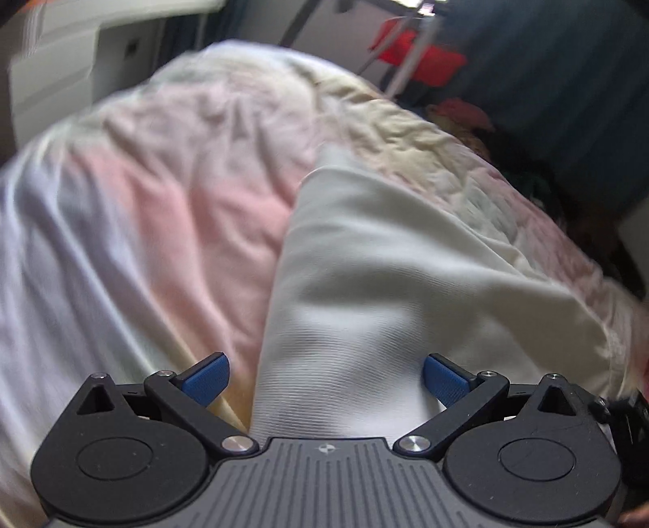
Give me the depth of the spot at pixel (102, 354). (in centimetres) 13.0 centimetres.
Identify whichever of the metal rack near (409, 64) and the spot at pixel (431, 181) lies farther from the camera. The metal rack near (409, 64) is farther.
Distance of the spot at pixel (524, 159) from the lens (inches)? The camera is 45.8 inches from the spot at pixel (524, 159).
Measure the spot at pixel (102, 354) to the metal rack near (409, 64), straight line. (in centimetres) Just about 119.9 centimetres.
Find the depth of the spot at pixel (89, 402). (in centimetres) It's about 6.9 centimetres away.
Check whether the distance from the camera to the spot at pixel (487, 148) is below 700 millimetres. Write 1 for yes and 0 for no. 0
